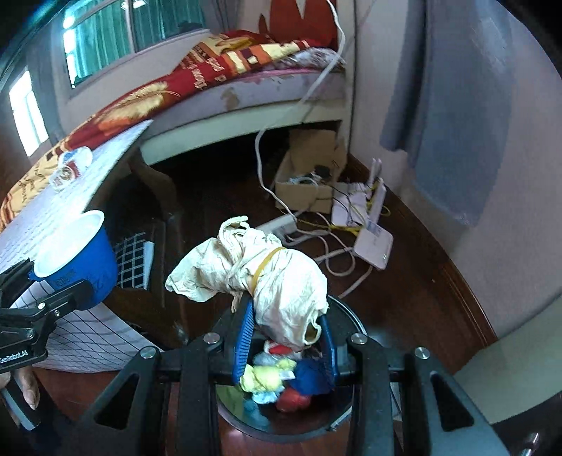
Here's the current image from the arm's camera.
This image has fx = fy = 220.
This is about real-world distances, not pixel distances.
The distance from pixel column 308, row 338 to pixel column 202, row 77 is 726 mm.
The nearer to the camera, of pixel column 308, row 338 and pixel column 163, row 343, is pixel column 308, row 338.
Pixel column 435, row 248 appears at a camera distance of 559 mm.
